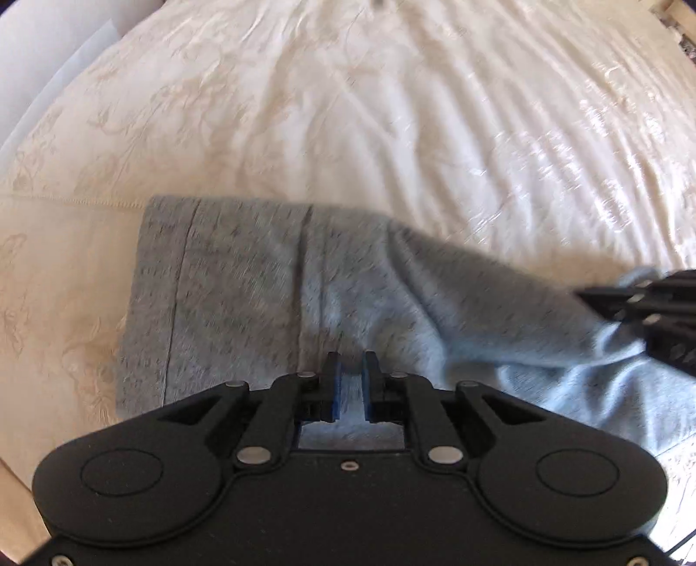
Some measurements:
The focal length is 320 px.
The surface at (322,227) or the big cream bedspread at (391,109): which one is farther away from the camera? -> big cream bedspread at (391,109)
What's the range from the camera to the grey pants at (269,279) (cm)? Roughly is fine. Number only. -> 16
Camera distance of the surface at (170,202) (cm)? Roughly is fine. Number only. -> 16
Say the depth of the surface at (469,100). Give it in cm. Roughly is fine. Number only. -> 27
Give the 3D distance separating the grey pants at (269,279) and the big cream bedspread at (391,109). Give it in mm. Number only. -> 206
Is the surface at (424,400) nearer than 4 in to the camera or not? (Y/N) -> Y.
